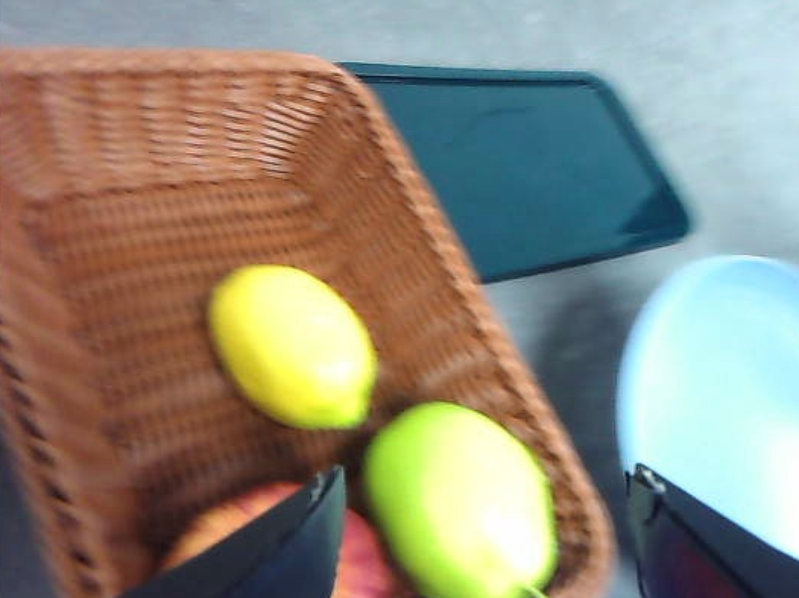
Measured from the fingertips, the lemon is 0.167 metres away.
